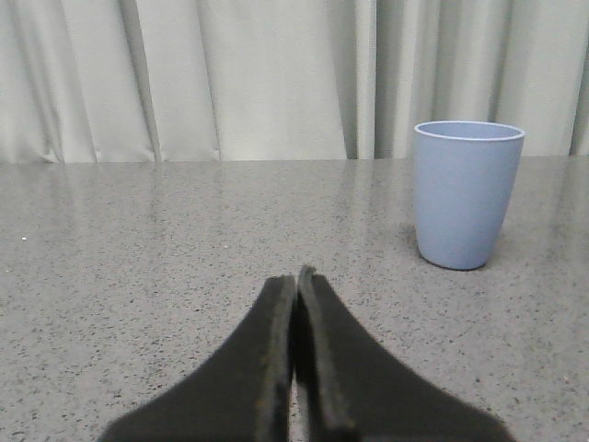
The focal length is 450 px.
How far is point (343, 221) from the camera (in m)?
0.452
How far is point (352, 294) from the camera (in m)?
0.321
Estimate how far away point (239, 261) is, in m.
0.369
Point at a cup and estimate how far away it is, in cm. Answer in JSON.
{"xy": [465, 160], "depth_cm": 31.3}
